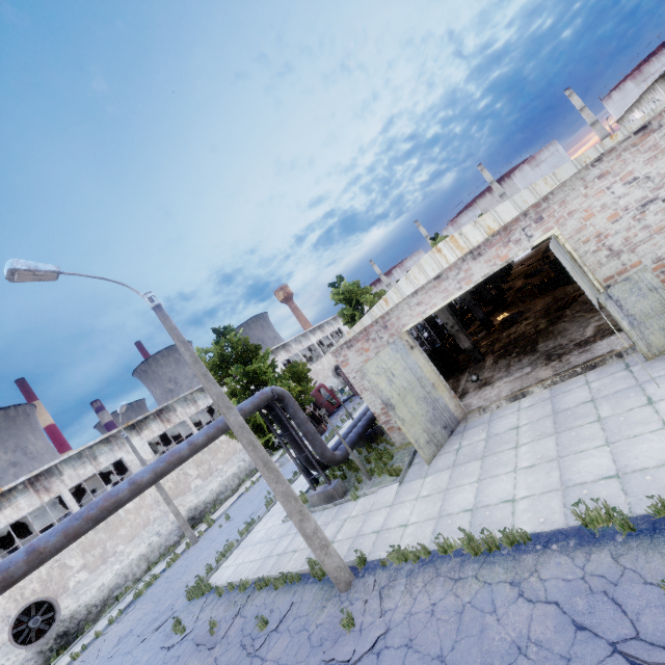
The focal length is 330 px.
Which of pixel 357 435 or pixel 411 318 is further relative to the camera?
pixel 357 435

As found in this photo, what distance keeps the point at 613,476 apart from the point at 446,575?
144 inches

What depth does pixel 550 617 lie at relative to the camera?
4.73m

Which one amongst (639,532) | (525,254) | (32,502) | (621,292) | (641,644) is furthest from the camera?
(525,254)

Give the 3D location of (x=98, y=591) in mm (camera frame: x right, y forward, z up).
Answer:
(-14931, 21188, -16520)

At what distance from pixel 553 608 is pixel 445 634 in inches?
71.2

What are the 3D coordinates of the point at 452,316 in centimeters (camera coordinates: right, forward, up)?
(622, 1723, 83)

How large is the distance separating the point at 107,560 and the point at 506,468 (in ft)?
87.4

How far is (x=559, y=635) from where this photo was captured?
4.47 m

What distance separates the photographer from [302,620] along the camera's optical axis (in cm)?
813

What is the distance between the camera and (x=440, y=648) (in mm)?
5348

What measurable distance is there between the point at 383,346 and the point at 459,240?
4852 millimetres

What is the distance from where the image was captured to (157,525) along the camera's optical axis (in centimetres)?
2502

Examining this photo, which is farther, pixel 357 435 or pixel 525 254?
pixel 525 254

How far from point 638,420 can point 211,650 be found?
12.5 meters

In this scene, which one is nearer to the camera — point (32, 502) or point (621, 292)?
point (621, 292)

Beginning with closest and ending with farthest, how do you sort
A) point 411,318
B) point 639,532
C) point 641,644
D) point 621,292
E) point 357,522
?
point 641,644 < point 639,532 < point 621,292 < point 357,522 < point 411,318

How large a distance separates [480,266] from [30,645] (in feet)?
96.3

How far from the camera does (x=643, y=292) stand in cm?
809

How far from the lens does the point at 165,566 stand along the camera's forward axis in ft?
68.7

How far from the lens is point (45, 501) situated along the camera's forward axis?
21.7m

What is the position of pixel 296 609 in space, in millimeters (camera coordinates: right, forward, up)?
(-938, 8703, -7248)

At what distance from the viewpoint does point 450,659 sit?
5102mm
